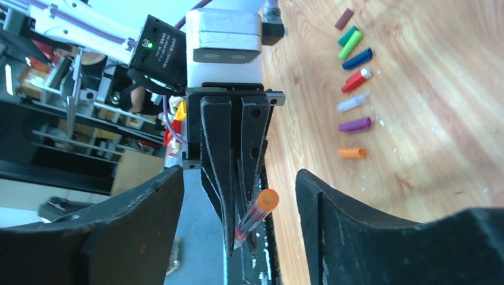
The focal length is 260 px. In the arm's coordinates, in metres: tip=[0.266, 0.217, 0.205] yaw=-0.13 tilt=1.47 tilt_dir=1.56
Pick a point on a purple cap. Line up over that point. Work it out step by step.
Purple cap: at (358, 126)
Going straight down, the gripper lands at: (396, 220)
Offset right in the picture ≈ -0.010 m
Offset up in the picture ≈ 0.114 m
Picture right, in the arm's axes = (cos(yaw), sin(yaw)) = (cos(-0.13), sin(-0.13)) = (0.992, -0.130)
Picture up, in the arm's axes = (-sin(yaw), cos(yaw)) = (0.130, 0.992)
Move = offset right × picture right + offset up × picture up = -0.010 × (0.992, -0.130) + 0.114 × (0.130, 0.992) = (0.005, 0.114) m
New position = tip + move = (0.266, 0.217) + (0.005, 0.114) = (0.271, 0.331) m
Length of the move = √(0.005² + 0.114²) = 0.114 m
Lined up to begin with (within 0.02 m)? 0.114 ≥ 0.02, so no
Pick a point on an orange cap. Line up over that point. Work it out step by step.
Orange cap: at (268, 199)
Going straight down, the gripper lands at: (396, 220)
Offset right in the picture ≈ 0.029 m, ignoring height (the point only appears left of the landing spot because of the viewpoint)
Offset up in the picture ≈ -0.024 m, ignoring height (the point only appears above the landing spot because of the viewpoint)
Picture right, in the arm's axes = (cos(yaw), sin(yaw)) = (cos(-0.13), sin(-0.13)) = (0.992, -0.130)
Picture up, in the arm's axes = (-sin(yaw), cos(yaw)) = (0.130, 0.992)
Move = offset right × picture right + offset up × picture up = 0.029 × (0.992, -0.130) + (-0.024) × (0.130, 0.992) = (0.026, -0.028) m
New position = tip + move = (0.266, 0.217) + (0.026, -0.028) = (0.292, 0.189) m
Length of the move = √(0.026² + (-0.028)²) = 0.038 m
Lined up to begin with (within 0.02 m)? 0.038 ≥ 0.02, so no
